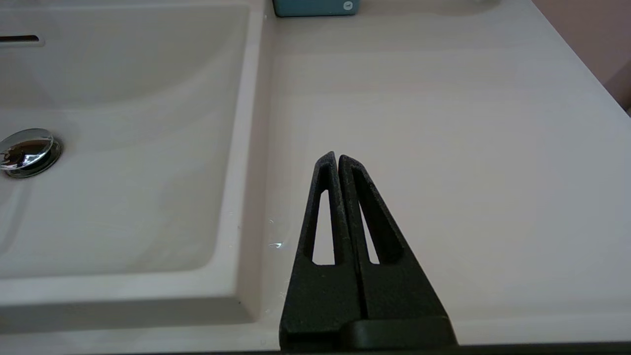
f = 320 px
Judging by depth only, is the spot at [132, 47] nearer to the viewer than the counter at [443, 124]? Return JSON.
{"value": false}
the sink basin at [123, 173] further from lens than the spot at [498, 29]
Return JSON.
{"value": false}
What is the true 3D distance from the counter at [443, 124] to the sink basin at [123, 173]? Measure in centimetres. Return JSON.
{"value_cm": 35.6}
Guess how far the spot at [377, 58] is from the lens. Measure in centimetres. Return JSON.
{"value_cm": 38.7}
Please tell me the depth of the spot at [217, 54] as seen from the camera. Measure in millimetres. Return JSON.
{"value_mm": 385}
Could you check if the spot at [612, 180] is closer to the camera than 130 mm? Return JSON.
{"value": false}
